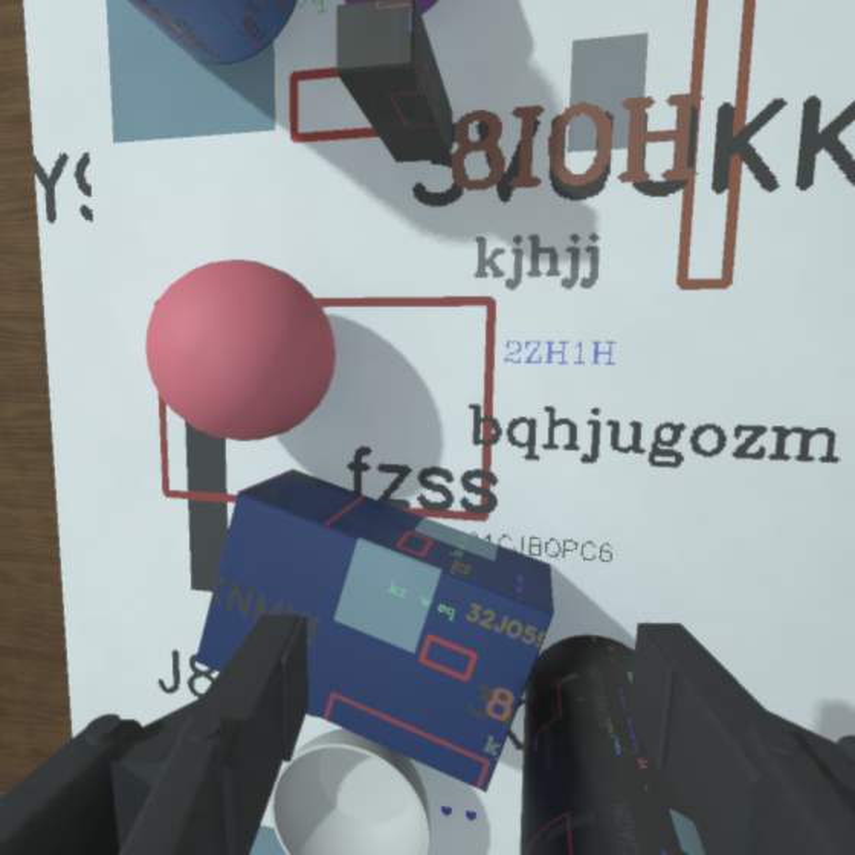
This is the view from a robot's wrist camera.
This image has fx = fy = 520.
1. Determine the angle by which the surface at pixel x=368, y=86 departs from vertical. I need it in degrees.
0 degrees
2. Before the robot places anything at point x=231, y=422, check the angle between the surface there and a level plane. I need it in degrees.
50 degrees
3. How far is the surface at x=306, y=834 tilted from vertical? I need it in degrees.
21 degrees
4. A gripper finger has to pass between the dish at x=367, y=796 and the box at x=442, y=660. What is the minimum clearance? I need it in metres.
0.020 m
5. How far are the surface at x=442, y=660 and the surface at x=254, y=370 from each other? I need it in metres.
0.114 m
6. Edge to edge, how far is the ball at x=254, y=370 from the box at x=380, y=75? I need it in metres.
0.057 m
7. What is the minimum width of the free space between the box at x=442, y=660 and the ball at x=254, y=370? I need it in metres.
0.017 m
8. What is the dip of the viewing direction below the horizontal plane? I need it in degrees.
77 degrees
